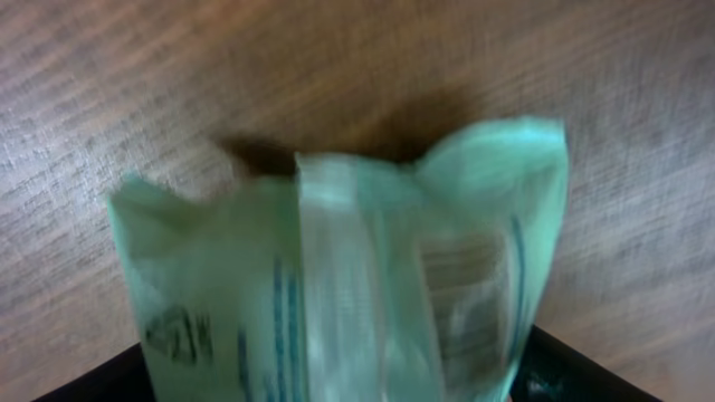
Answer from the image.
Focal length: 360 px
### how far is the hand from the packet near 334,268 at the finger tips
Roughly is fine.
4 cm

